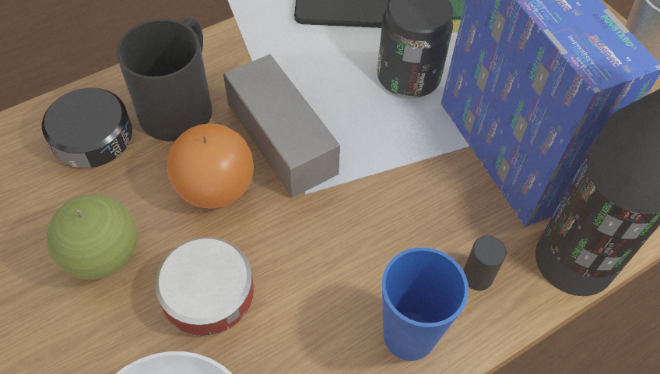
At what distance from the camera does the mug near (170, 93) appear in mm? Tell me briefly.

The mug near (170, 93) sits about 670 millimeters away.

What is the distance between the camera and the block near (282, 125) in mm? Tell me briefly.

I'd say 679 millimeters.

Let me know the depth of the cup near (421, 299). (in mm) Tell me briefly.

Close to 606 millimeters.

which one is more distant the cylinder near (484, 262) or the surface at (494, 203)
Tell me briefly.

My answer is the surface at (494, 203).

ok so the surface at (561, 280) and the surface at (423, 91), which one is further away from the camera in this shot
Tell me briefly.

My answer is the surface at (423, 91).

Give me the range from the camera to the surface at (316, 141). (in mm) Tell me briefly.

Approximately 669 millimeters.

